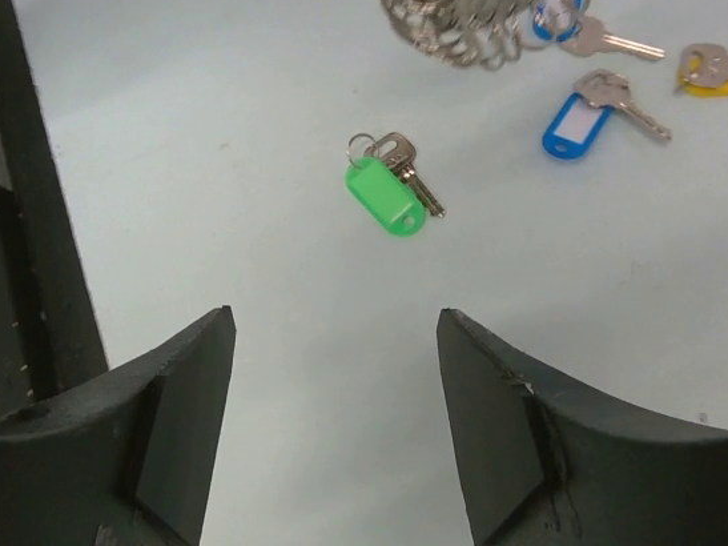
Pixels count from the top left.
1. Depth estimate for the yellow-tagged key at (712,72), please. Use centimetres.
Maybe 25.8 cm.
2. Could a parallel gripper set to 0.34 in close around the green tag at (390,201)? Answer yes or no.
No
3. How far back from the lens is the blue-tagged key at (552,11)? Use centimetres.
Roughly 27.8 cm from the viewpoint.
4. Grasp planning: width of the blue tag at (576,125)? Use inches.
That'd be about 0.8 in.
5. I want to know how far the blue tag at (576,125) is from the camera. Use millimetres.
About 256 mm.
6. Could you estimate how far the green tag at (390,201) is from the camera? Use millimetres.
Maybe 260 mm.
